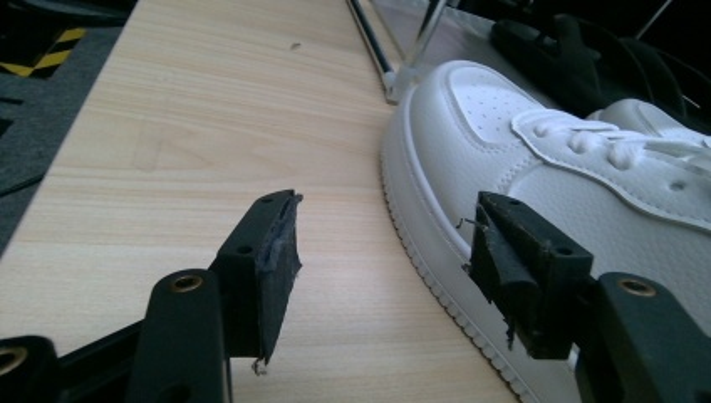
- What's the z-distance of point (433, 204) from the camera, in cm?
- 15.9 cm
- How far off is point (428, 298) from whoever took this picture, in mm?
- 160 mm
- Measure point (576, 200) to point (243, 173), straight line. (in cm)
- 14.0 cm
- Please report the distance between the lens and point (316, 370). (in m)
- 0.124 m
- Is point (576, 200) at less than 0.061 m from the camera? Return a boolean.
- False
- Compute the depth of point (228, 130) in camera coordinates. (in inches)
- 7.6 in
